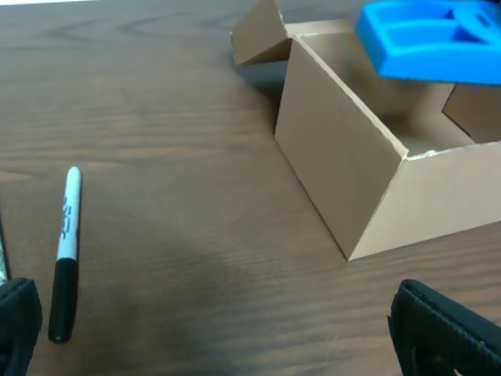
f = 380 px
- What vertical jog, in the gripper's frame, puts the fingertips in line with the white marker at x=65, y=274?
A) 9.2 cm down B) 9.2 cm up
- A
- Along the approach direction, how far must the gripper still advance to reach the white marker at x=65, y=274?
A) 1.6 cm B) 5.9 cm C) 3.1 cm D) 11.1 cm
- D
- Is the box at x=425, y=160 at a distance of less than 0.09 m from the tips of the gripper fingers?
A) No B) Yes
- A
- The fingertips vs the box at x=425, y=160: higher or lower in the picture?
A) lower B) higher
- A
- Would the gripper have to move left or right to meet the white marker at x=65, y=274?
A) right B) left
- B
